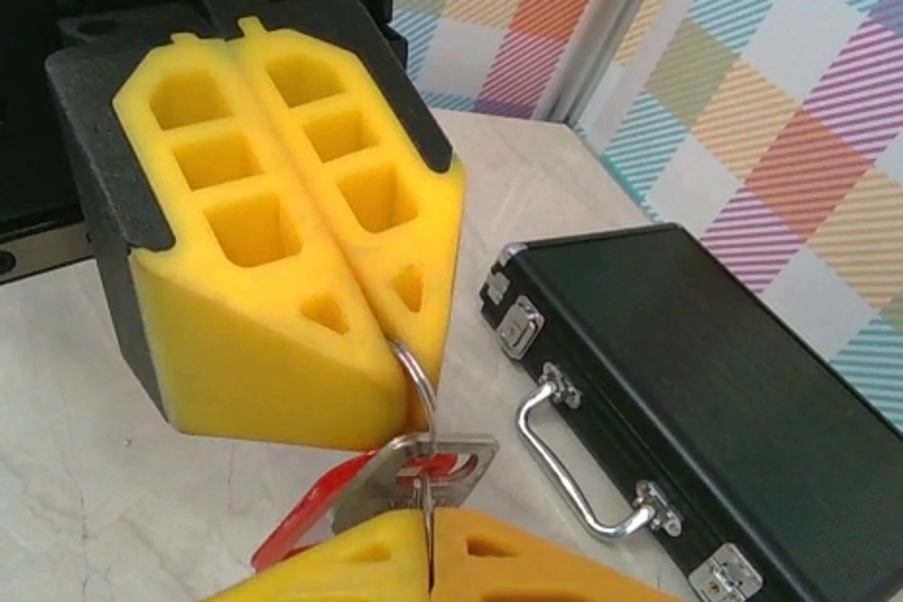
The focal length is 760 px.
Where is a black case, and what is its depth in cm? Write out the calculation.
Location: (811, 510)
Edge pixels: (541, 242), (884, 600)
Size in pixels = √((884 − 541)² + (600 − 242)²) = 496 px
Physical size ≈ 28.8 cm
Depth = focal length × physical size / size in pixels = 760 × 28.8 / 496 = 44.1 cm
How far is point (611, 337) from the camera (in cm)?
48.7
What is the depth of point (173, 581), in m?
0.341
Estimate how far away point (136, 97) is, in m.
0.105
